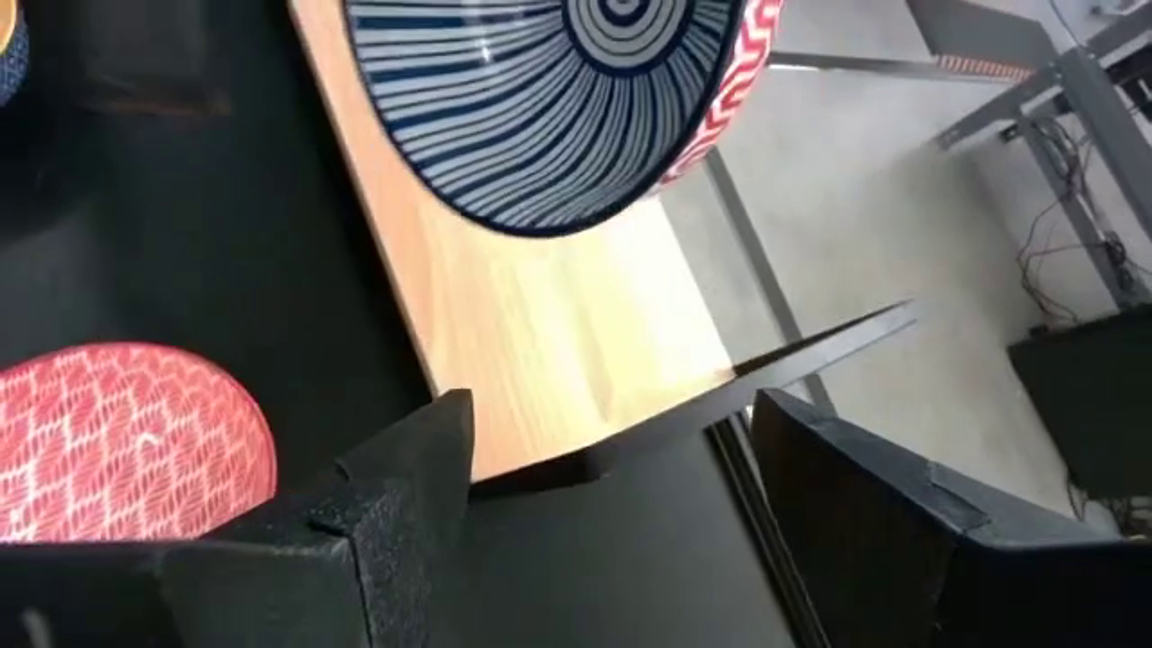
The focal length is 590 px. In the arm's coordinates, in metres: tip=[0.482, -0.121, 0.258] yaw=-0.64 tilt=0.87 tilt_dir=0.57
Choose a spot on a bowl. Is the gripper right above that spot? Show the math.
Bowl: at (553, 101)
Going straight down, the gripper lands at: (415, 532)
Offset right in the image ≈ -0.006 m (measured parallel to the ground, though from here the point appears right of the landing spot)
Offset up in the image ≈ 0.104 m
Image right, in the arm's axes = (cos(yaw), sin(yaw)) = (cos(-0.64), sin(-0.64)) = (0.802, -0.597)
Image up, in the arm's axes = (-sin(yaw), cos(yaw)) = (0.597, 0.802)
Move = offset right × image right + offset up × image up = -0.006 × (0.802, -0.597) + 0.104 × (0.597, 0.802) = (0.057, 0.087) m
Target = tip + move = (0.482, -0.121) + (0.057, 0.087) = (0.539, -0.034) m
Length of the move = √(0.057² + 0.087²) = 0.104 m
Lined up (within 0.02 m)? 0.104 ≥ 0.02, so no
